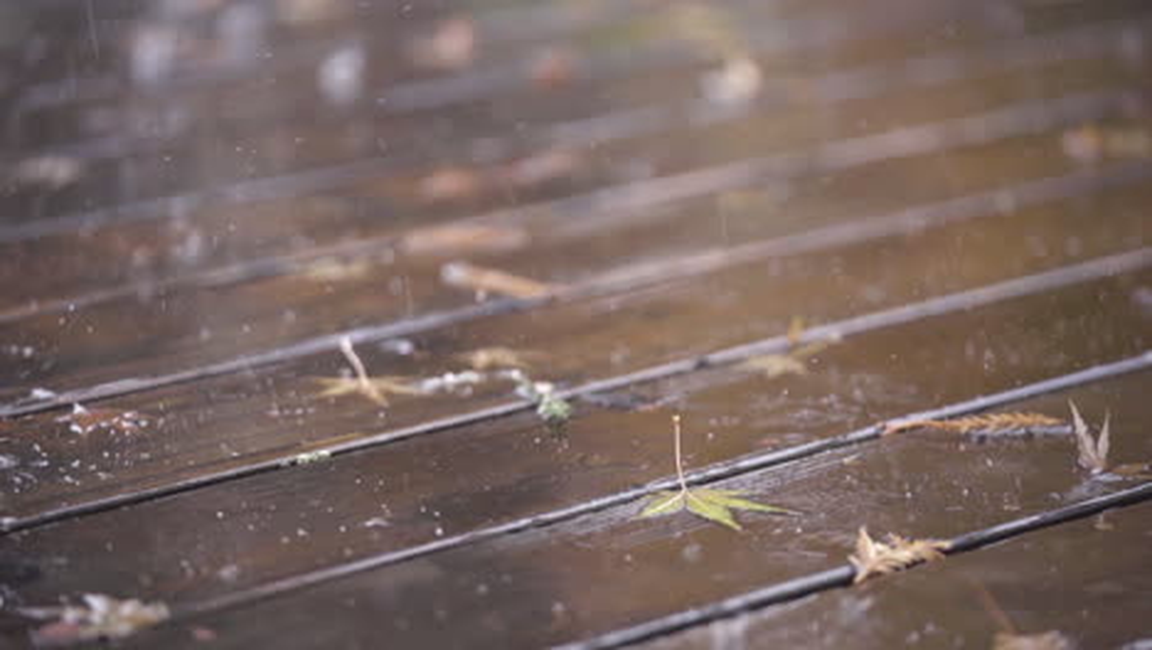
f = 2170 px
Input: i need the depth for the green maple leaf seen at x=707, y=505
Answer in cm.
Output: That's 83 cm.
